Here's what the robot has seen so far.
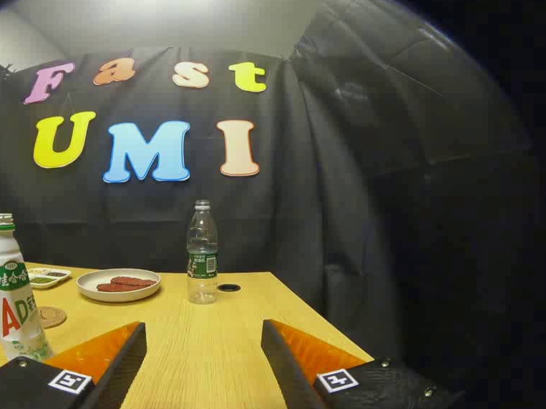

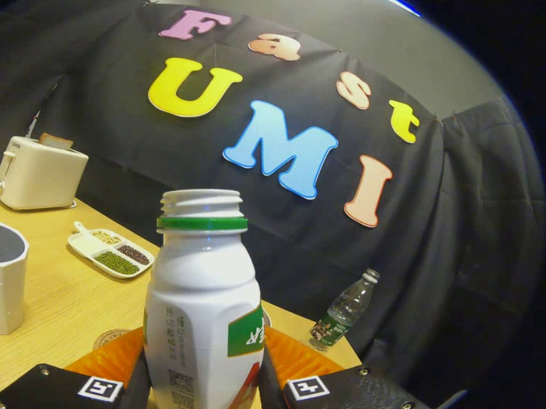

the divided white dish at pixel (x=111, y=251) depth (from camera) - 32.8 cm
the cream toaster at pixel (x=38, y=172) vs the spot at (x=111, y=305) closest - the spot at (x=111, y=305)
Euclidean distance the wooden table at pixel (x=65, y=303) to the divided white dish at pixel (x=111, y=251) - 17.5 cm
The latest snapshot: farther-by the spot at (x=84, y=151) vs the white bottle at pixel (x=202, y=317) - 51.6 cm
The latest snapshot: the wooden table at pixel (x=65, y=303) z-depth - 16.4 cm
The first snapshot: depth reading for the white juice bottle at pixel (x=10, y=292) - 8.8 cm
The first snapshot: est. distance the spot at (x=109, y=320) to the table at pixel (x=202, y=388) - 22.2 cm
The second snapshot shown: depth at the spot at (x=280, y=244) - 72.9 cm
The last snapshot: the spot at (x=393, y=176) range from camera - 82.3 cm
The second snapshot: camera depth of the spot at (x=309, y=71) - 75.9 cm
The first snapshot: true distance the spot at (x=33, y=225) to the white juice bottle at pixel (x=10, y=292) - 82.0 cm
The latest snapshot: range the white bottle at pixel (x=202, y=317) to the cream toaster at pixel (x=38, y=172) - 47.0 cm
